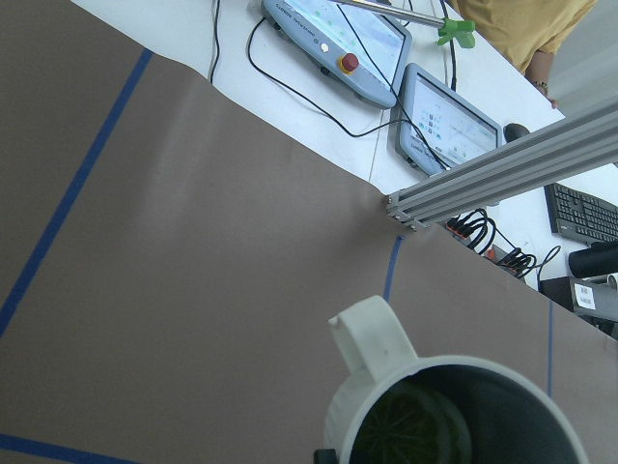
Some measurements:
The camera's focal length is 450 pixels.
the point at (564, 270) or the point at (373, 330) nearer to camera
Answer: the point at (373, 330)
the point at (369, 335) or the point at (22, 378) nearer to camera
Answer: the point at (369, 335)
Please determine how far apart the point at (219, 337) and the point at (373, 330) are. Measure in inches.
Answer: 12.1 in
